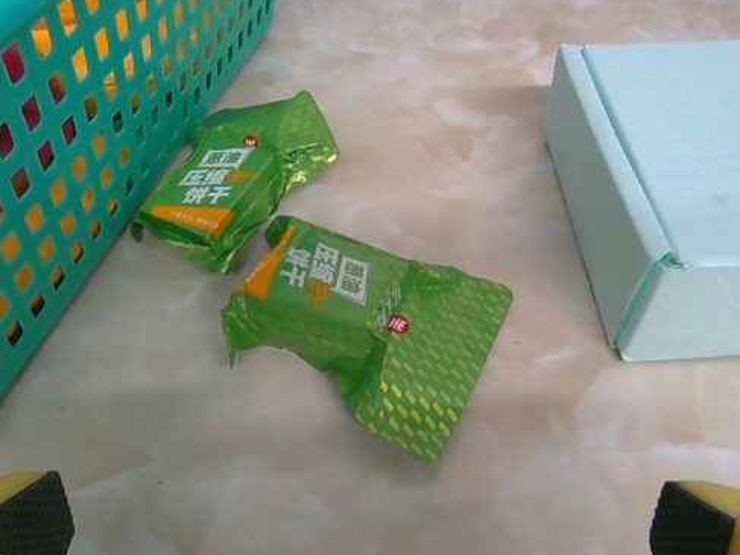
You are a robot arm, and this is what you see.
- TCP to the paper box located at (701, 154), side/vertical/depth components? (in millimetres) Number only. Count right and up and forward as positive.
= 97, 32, 100
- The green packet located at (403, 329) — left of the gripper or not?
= no
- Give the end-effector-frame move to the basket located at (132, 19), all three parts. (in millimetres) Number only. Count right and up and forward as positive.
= -65, 67, 118
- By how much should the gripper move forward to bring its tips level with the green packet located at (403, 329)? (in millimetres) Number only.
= 81
